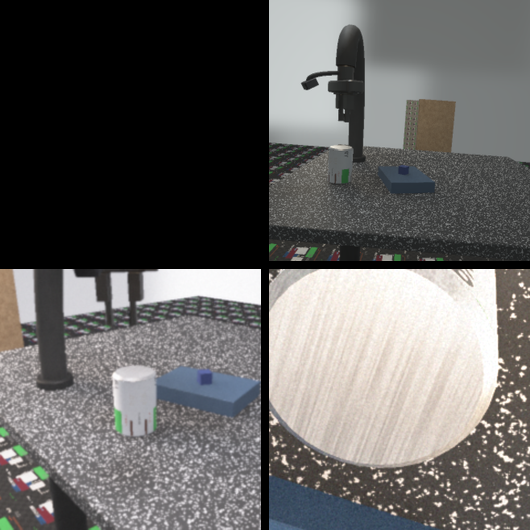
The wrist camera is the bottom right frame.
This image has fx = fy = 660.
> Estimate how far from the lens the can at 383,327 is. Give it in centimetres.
19.0
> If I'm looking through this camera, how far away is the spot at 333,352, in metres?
0.196
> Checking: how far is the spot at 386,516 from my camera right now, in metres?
0.359
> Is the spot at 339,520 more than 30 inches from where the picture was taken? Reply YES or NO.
NO.
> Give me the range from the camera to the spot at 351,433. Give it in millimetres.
208
